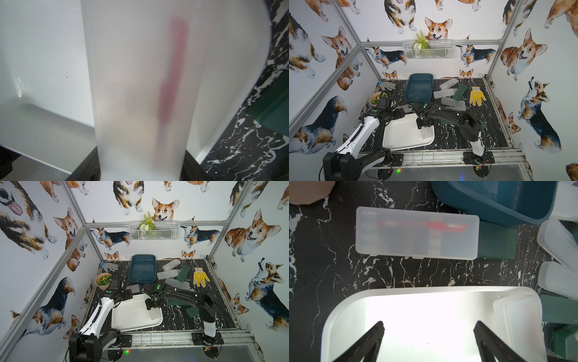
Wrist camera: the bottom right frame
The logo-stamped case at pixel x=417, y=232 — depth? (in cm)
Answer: Somewhere near 16.3 cm.
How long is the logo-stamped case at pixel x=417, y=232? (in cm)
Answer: 19.2 cm end to end.
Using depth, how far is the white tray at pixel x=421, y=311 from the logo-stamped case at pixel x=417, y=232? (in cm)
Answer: The distance is about 13.9 cm.
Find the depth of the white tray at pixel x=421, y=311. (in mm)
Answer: About 202 mm.
